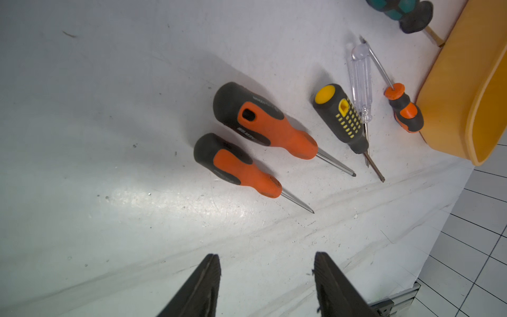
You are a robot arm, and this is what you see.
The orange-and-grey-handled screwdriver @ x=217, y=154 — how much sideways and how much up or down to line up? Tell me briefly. The move is 0.03 metres to the left and 0.04 metres up.
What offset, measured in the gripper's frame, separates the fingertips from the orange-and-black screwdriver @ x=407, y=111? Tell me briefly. Estimate: 0.18 metres to the right, 0.04 metres up and 0.16 metres forward.
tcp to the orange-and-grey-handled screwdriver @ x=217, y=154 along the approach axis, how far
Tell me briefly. Looks like 0.04 metres.
